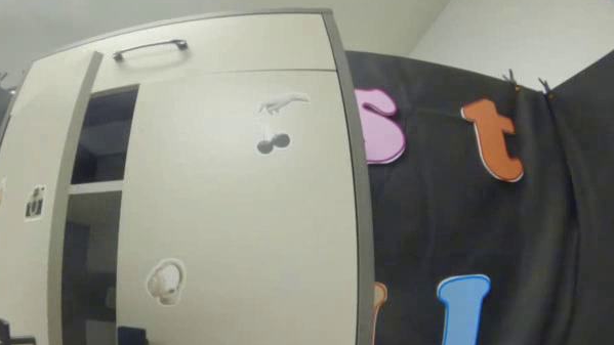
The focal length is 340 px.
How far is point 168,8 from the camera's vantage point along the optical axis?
141.6 cm

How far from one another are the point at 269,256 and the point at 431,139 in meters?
0.62

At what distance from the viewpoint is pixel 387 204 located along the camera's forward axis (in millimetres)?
723

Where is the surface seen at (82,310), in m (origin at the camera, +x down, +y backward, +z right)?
(0.315, -0.517, -0.474)

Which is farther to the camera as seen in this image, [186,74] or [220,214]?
[186,74]

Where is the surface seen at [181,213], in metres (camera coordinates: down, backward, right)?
(0.048, -0.333, -0.134)

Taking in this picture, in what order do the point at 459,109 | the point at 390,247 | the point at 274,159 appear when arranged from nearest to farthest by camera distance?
the point at 274,159, the point at 390,247, the point at 459,109

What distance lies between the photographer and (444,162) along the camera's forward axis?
2.509 ft

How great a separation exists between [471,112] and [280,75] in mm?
646

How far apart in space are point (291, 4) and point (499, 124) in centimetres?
126.6

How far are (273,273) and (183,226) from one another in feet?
0.37

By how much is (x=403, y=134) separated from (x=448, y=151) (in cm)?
12.3

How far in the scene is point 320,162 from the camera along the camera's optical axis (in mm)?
360

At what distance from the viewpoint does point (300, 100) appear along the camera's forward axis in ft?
1.29

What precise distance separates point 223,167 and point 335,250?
15.7cm

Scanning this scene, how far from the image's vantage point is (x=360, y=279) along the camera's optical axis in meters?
0.31

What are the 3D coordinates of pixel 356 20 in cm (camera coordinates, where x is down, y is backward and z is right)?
(-102.8, -176.1, 33.0)

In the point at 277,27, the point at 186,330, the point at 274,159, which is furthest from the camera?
the point at 277,27

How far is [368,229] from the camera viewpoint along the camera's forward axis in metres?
0.33

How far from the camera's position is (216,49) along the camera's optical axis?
1.423 feet

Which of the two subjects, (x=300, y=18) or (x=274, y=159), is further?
(x=300, y=18)

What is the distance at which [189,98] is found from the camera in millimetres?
394

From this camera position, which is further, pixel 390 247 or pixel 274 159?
pixel 390 247
